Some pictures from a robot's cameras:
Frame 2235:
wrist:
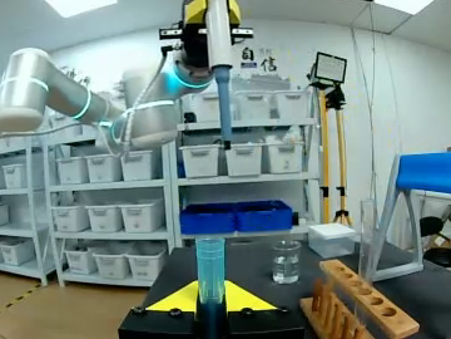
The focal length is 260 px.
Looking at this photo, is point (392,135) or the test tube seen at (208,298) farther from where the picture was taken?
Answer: point (392,135)
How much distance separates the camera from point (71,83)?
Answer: 0.57 meters
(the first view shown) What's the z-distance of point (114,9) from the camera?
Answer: 2.09 meters
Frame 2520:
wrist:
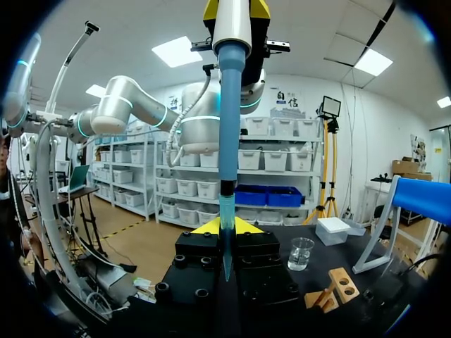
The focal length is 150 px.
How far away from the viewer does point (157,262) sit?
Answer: 1.16 meters
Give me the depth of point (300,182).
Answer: 2.12 meters
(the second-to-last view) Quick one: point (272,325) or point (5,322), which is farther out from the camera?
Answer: point (5,322)
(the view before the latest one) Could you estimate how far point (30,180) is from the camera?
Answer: 1.95 meters
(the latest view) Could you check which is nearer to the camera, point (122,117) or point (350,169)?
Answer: point (122,117)
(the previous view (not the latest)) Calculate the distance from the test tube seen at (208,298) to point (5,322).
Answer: 2.21 meters
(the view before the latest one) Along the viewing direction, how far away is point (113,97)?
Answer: 2.04 meters
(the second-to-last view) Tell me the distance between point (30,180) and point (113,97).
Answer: 1.09 meters
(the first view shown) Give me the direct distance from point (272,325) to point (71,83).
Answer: 0.70 meters
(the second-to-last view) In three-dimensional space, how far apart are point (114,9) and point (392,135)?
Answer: 3.19 meters
